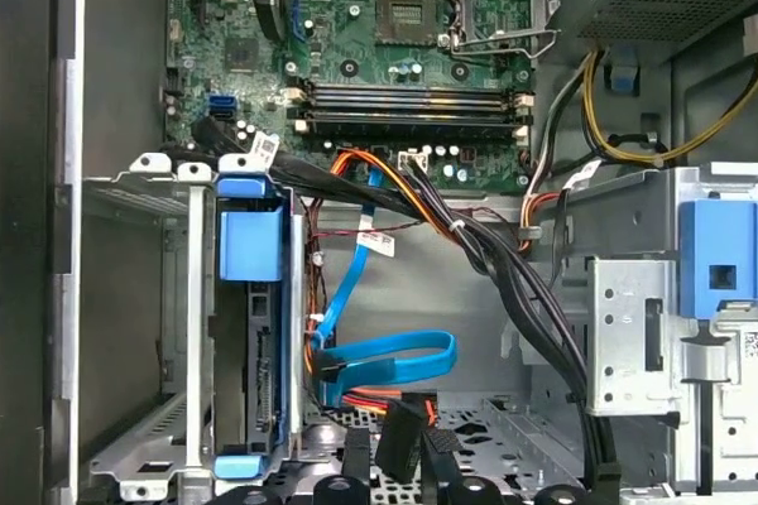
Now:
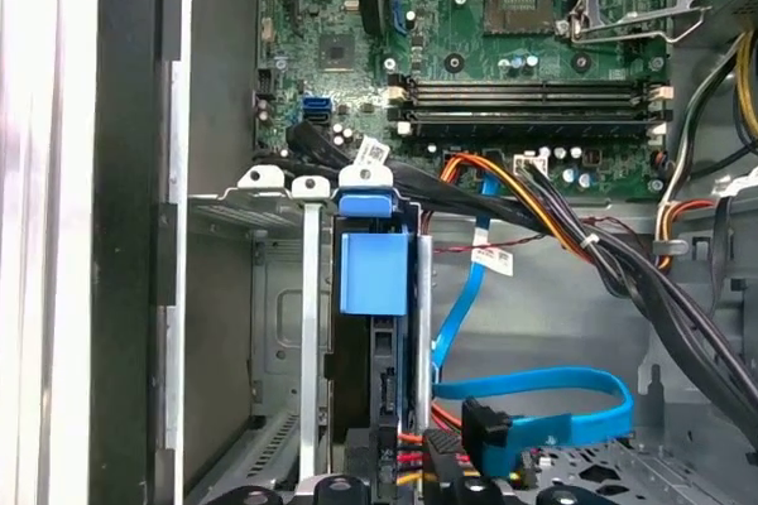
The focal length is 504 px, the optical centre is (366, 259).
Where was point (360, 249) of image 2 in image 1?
[237, 225]
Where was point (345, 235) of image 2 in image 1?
[224, 213]
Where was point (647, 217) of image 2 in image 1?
[517, 208]
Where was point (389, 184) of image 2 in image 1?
[263, 171]
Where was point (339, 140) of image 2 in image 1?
[242, 135]
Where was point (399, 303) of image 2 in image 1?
[271, 270]
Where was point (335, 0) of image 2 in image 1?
[240, 6]
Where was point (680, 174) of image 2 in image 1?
[541, 171]
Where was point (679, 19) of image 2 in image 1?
[541, 38]
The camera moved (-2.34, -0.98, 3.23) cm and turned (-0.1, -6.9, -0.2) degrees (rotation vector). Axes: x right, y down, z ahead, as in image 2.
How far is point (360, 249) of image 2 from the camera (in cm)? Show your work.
Match in image 1: (237, 225)
Lens distortion: small
Corrected for the turn = (237, 225) rotated by (0.1, 6.9, 0.2) degrees = (300, 225)
Parallax in x = 300 - 360 = -60 px
Pixels from centre = 300 - 366 = -66 px
Depth = (focal length × move right - pixels from centre × move ahead) / parallax = (504 × (-2.34) - (-66) × 3.23) / (-60) = (-1179.36 - (-213.18)) / (-60) = -966.18 / (-60) = 16.1 cm
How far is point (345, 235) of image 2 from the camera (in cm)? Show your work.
Match in image 1: (224, 213)
Lens distortion: small
Corrected for the turn = (224, 213) rotated by (0.1, 6.9, 0.2) degrees = (288, 213)
Parallax in x = 288 - 345 = -57 px
Pixels from centre = 288 - 366 = -78 px
Depth = (focal length × move right - pixels from centre × move ahead) / parallax = (504 × (-2.34) - (-78) × 3.23) / (-57) = (-1179.36 - (-251.94)) / (-57) = -927.42 / (-57) = 16.3 cm
